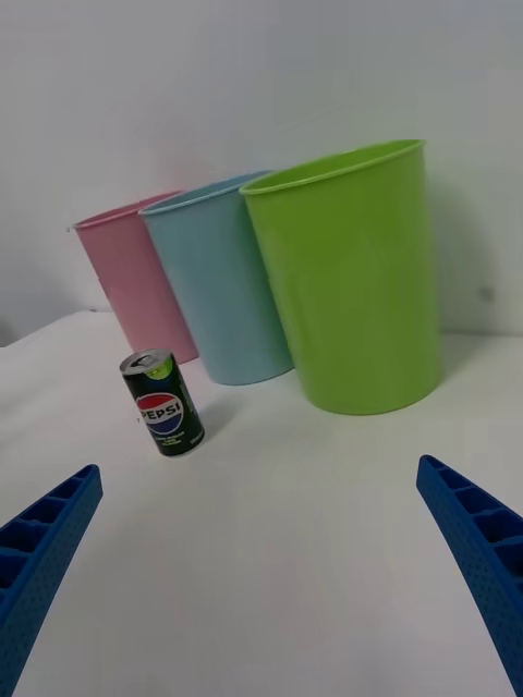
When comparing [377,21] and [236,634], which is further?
[377,21]

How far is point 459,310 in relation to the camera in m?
0.48

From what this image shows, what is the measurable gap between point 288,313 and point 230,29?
341 millimetres

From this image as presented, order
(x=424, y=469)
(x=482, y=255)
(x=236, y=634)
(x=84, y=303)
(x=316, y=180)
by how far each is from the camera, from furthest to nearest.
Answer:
(x=84, y=303), (x=482, y=255), (x=316, y=180), (x=236, y=634), (x=424, y=469)

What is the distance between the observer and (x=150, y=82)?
0.58m

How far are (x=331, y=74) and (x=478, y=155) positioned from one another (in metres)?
0.17

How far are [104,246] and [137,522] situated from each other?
345 mm

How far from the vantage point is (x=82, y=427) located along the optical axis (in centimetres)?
54.2

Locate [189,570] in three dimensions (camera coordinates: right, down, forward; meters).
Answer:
(-0.049, 0.158, 0.308)

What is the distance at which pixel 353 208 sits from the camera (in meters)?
0.31

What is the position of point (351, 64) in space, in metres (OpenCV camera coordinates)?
(0.094, -0.285, 0.420)

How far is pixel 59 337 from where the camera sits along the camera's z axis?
92.6 cm

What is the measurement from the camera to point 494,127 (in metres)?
0.38

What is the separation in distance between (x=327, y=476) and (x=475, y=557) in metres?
0.26

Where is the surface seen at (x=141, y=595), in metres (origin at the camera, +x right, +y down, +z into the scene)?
(-0.082, 0.172, 0.300)

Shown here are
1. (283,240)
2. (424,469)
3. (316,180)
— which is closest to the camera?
(424,469)

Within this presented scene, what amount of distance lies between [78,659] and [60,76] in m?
0.78

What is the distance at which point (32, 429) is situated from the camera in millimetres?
576

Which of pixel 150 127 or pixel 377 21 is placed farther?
pixel 150 127

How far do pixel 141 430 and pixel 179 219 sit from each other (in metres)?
0.24

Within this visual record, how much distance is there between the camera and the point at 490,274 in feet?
1.45

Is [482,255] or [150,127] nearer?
[482,255]

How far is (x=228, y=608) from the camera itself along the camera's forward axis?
0.27 meters
